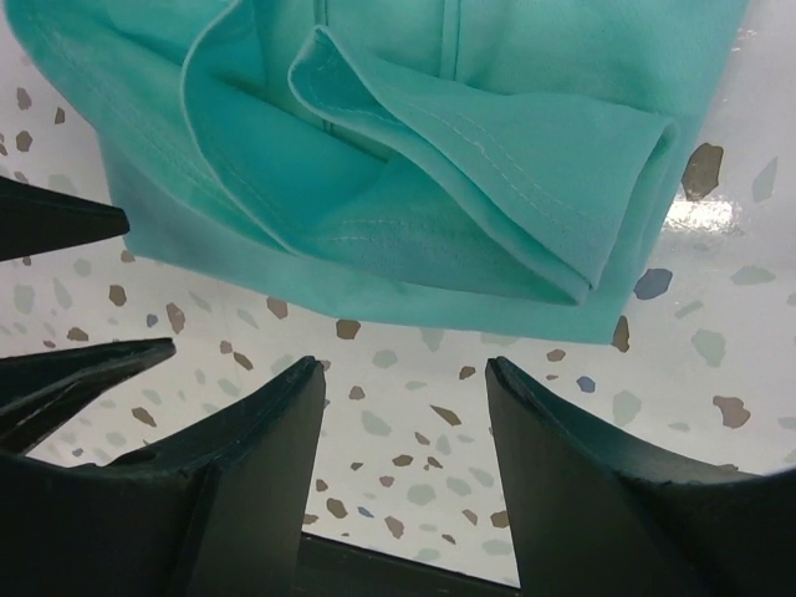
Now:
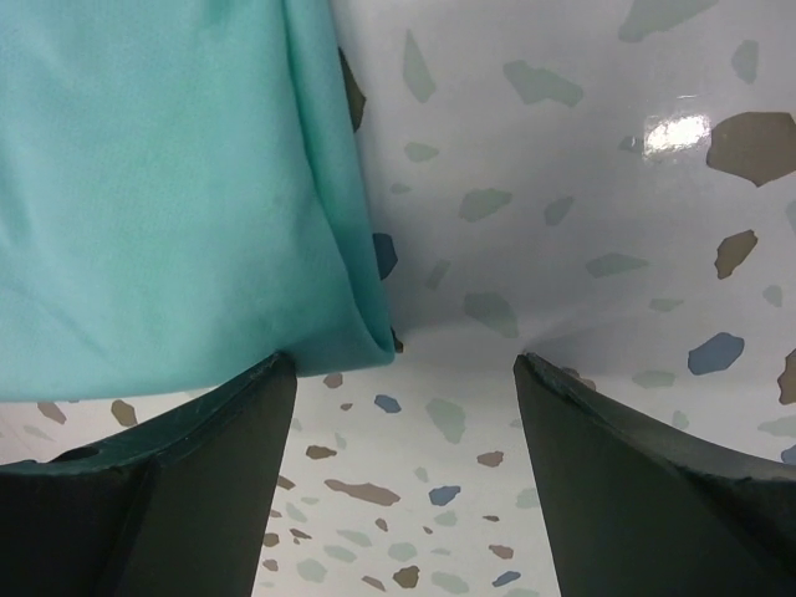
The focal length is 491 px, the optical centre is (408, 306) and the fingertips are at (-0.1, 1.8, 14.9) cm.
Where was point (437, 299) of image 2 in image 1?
[676, 325]
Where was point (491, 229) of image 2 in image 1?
[746, 294]
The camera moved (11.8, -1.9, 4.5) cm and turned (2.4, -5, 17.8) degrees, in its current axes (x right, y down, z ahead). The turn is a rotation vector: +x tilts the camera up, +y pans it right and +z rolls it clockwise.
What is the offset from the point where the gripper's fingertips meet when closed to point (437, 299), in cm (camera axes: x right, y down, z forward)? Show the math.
In image 1: (676, 325)
Lens distortion: small
With the camera's turn undone = (676, 325) rotated by (-2.4, 5, -17.8) degrees = (729, 253)
Shift in x = 729 − 437 = 292 px
Pixels from centre = 729 − 408 = 321 px
Depth = (focal length × move right − pixels from centre × move ahead) / shift = (491 × 11.8 − 321 × 4.5) / 292 = (5793.8 − 1444.5) / 292 = 4349.3 / 292 = 14.9 cm
Right of the camera = (x − centre x) × depth / focal length = (437 − 408) × 14.9 / 491 = 0.9 cm
Down from the camera = (y − centre y) × depth / focal length = (299 − 306) × 14.9 / 491 = -0.2 cm
From the fingertips = (right, down, depth) − fingertips = (0.9, -0.2, 14.9) − (-0.1, 1.8, 14.9) = (1.0, -2.0, 0.0) cm
Is that point where the fingertips would close? no
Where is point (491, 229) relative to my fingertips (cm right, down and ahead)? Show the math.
In image 1: (746, 294)
Lens distortion: small
With the camera's turn undone = (746, 294) rotated by (-2.4, 5, -17.8) degrees = (792, 198)
Shift in x = 792 − 491 = 301 px
Pixels from centre = 792 − 408 = 384 px
Depth = (focal length × move right − pixels from centre × move ahead) / shift = (491 × 11.8 − 384 × 4.5) / 301 = (5793.8 − 1728) / 301 = 4065.8 / 301 = 13.5 cm
Right of the camera = (x − centre x) × depth / focal length = (491 − 408) × 13.5 / 491 = 2.3 cm
Down from the camera = (y − centre y) × depth / focal length = (229 − 306) × 13.5 / 491 = -2.1 cm
From the fingertips = (right, down, depth) − fingertips = (2.3, -2.1, 13.5) − (-0.1, 1.8, 14.9) = (2.4, -3.9, -1.4) cm
Is that point where the fingertips would close? no
